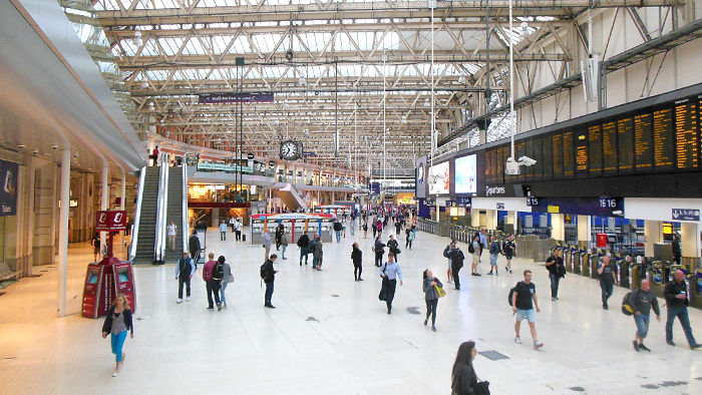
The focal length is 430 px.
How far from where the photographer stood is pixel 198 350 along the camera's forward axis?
674 centimetres

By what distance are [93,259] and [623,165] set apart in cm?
1945

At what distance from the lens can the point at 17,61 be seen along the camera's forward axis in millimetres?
4273

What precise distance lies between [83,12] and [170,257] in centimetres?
1207

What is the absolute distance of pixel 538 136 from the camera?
15.8m

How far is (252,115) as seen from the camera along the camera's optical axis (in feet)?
127

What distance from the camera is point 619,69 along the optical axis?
14.2 m

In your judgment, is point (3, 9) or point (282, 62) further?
point (282, 62)

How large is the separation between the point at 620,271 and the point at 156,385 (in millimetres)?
11899

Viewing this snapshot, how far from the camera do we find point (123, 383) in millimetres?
5516

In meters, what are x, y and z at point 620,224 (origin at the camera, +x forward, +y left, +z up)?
(21.44, -13.36, -1.32)

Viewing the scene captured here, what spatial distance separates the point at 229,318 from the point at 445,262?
10058 millimetres

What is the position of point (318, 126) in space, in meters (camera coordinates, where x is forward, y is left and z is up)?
(44.47, 3.35, 7.28)

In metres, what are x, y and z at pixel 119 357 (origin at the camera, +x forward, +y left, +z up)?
(5.90, 3.16, -2.18)

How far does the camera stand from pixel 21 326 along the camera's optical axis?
8273 millimetres

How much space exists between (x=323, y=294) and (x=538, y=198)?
383 inches

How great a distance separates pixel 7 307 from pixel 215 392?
7750mm

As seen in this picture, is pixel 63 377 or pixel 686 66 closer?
pixel 63 377

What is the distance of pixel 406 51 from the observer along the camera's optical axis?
2600 centimetres

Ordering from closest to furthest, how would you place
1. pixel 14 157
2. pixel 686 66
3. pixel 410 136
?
pixel 686 66, pixel 14 157, pixel 410 136

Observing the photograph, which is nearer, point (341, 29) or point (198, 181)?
point (341, 29)

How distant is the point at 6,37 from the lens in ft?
11.9

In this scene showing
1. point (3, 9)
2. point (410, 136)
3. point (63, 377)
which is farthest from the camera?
point (410, 136)
